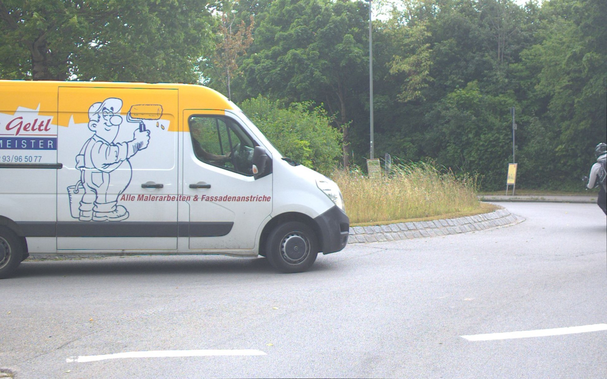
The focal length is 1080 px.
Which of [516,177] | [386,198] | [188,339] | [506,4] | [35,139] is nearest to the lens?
[188,339]

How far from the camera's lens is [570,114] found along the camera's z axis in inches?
1689

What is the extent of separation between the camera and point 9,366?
810 centimetres

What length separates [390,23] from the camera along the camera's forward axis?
47.5 meters

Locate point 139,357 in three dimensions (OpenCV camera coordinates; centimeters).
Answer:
(-125, 131, 832)

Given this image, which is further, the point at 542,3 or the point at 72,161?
the point at 542,3

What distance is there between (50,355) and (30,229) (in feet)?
16.5

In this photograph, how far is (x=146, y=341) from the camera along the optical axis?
8964mm

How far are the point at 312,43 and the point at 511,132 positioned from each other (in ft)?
34.7

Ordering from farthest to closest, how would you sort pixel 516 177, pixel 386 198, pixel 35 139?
pixel 516 177 → pixel 386 198 → pixel 35 139

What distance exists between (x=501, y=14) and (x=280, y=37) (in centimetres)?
1036

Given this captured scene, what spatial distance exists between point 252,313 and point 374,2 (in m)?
39.1

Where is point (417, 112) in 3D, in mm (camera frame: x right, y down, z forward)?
(5274, -3315, 49405)

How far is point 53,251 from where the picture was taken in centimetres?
1331

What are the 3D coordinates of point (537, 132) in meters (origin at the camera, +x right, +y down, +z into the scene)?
(9.52, -2.14, 43.59)

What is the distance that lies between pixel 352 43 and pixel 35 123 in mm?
33827

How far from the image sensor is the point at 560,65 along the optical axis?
41636mm

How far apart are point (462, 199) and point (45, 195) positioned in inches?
484

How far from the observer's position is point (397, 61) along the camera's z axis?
47244mm

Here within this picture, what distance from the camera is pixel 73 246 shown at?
13310 mm

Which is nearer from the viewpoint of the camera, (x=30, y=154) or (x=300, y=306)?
(x=300, y=306)

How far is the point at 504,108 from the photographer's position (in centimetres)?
4457

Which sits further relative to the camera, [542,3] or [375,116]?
[375,116]
